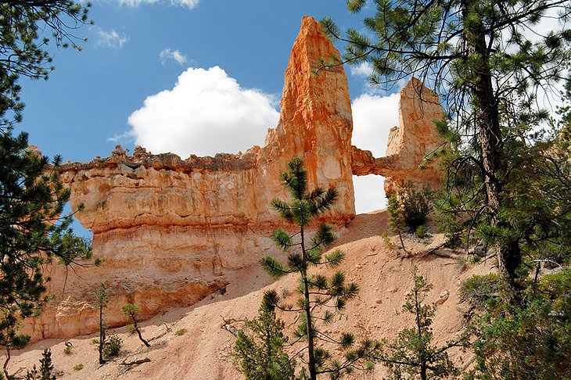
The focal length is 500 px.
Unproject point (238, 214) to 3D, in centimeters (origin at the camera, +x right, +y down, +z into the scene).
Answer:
(-250, 132, 2672)

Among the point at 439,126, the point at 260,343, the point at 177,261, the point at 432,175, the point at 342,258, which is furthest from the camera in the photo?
the point at 432,175

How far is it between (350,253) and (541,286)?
15.2 metres

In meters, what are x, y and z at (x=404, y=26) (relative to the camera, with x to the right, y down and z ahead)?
(1.92, -2.64, 8.01)

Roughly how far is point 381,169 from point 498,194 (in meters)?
22.5

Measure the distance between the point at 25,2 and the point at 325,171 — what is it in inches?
791

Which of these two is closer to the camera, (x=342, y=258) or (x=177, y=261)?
(x=342, y=258)

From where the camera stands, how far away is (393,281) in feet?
66.2

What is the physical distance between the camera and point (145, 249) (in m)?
24.6

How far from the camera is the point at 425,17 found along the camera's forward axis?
7.96m

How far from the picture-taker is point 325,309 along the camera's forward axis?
19.9 meters

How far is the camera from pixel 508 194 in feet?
23.3

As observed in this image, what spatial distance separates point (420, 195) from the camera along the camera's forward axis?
83.4 feet

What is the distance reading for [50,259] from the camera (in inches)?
388

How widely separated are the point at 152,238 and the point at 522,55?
21187mm

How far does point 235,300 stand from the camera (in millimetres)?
22453

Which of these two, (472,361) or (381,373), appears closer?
(472,361)

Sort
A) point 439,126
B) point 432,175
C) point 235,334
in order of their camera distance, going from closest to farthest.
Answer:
1. point 439,126
2. point 235,334
3. point 432,175

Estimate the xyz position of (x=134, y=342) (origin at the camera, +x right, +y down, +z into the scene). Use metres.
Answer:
(-6.31, 6.38, 20.73)

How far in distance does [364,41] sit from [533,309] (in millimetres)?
4659

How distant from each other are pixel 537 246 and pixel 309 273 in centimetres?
1280

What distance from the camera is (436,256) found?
20.6m

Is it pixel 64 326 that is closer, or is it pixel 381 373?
pixel 381 373
